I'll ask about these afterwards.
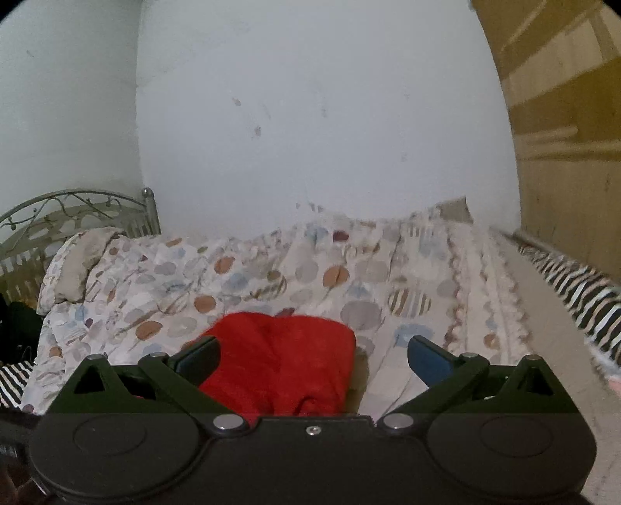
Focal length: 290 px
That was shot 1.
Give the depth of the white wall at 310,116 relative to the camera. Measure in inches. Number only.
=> 55.1
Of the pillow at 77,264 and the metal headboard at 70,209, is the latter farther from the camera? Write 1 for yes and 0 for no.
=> 1
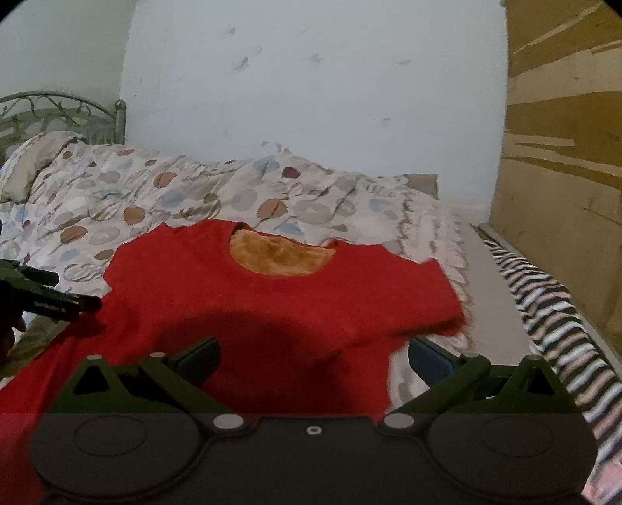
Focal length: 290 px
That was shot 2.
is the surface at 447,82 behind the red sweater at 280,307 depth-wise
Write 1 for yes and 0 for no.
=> 1
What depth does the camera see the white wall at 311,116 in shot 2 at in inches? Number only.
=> 51.4
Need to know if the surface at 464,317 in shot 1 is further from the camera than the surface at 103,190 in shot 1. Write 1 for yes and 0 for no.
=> 0
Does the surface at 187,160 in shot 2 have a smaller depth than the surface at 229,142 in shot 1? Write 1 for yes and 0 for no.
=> 1
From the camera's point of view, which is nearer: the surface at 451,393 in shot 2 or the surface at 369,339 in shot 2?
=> surface at 451,393 in shot 2
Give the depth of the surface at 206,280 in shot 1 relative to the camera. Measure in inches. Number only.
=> 27.2
